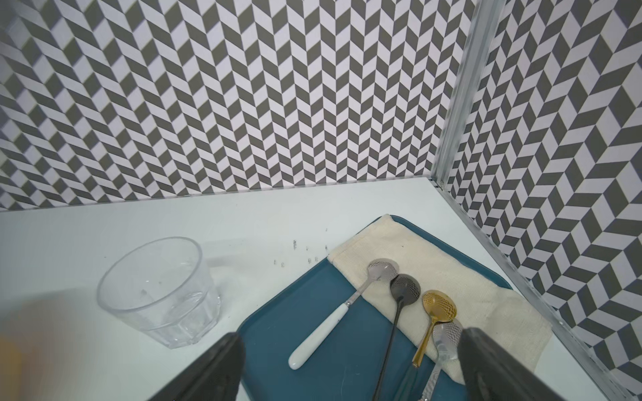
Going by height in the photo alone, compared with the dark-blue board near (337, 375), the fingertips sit higher.
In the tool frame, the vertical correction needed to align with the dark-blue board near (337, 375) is 16 cm down.
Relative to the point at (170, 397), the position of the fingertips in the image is higher.
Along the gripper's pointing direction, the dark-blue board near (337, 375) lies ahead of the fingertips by 7 cm.
